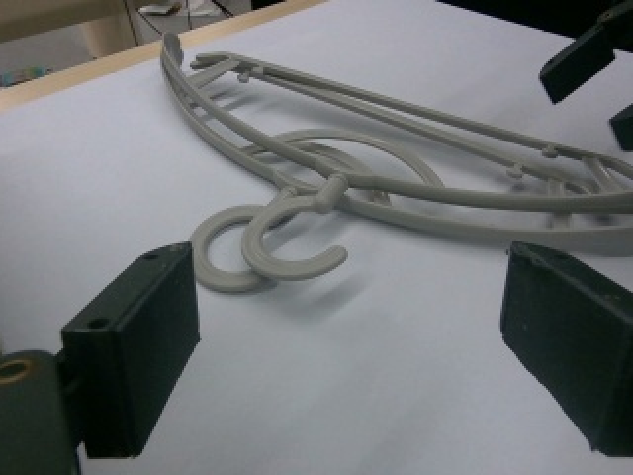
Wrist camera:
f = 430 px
1. Quick sanity check: the point at (455, 345) more than 30cm out from the camera? Answer yes or no.
no
2. Quick sanity check: the point at (287, 72) more than 23cm out from the camera? Answer yes or no.
yes
3. Quick sanity check: the point at (179, 317) more than 5cm out from the camera? Answer yes or no.
yes
4. Quick sanity check: the point at (448, 40) more than 80cm out from the camera? Answer yes or no.
no
